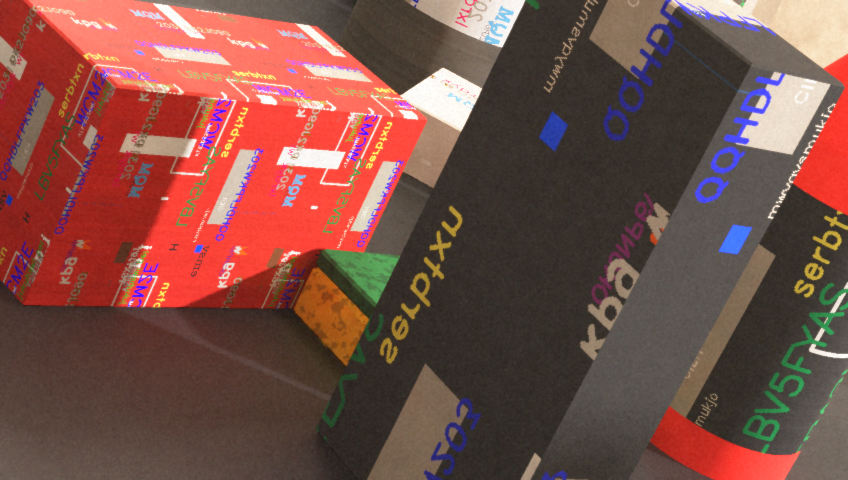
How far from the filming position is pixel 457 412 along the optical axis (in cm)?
63.6

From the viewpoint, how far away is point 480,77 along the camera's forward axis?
0.99 m

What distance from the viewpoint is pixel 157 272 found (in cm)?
69.9

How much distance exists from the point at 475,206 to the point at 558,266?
0.04 metres

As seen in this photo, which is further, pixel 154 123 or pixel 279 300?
pixel 279 300

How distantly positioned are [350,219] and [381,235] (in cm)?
10.2

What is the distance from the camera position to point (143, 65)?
0.67 m

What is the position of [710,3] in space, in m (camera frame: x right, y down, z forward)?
(0.076, -0.063, 0.608)

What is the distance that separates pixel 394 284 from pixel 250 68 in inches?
3.64

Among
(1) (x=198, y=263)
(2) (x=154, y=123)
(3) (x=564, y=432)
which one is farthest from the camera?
(1) (x=198, y=263)

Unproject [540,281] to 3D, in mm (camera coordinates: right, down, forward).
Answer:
(32, 11, 616)

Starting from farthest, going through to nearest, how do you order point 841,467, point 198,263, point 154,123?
1. point 841,467
2. point 198,263
3. point 154,123

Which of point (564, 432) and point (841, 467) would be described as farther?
point (841, 467)

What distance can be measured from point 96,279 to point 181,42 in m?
0.08

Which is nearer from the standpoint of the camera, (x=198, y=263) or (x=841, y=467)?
(x=198, y=263)

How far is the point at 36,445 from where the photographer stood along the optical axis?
1.982 ft

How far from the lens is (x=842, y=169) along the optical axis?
73.9cm

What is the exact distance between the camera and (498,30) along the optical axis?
98.4 centimetres

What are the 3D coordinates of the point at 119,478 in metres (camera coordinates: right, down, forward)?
(-0.081, 0.064, 0.608)

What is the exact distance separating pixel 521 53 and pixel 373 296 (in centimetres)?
12.4

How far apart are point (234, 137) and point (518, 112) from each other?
0.10 meters

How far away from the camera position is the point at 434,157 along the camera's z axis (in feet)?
2.98

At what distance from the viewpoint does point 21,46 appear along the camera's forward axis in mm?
675
